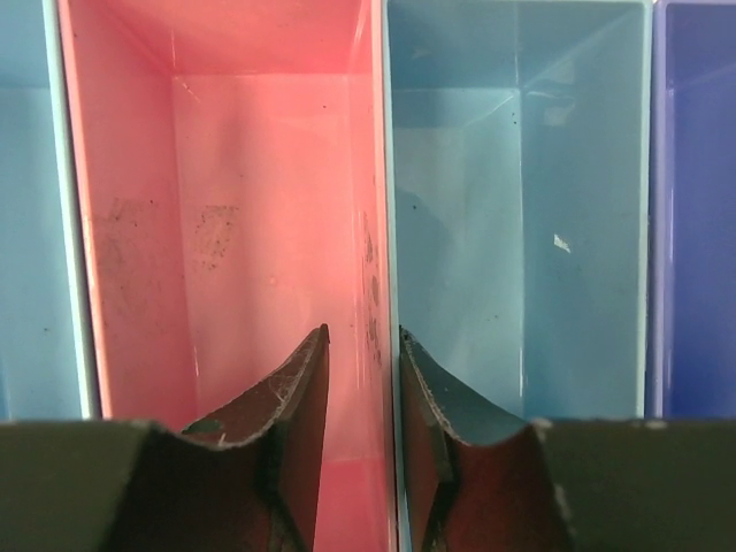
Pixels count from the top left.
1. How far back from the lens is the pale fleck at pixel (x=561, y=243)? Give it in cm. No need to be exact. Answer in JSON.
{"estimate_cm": 19}
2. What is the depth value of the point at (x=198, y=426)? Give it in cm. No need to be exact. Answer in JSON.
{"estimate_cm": 7}
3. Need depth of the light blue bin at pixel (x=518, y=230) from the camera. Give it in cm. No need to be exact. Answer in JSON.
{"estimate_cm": 21}
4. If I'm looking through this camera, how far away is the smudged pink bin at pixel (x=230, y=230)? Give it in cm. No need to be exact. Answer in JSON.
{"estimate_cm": 19}
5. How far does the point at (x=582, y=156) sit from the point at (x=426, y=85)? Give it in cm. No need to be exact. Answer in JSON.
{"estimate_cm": 7}
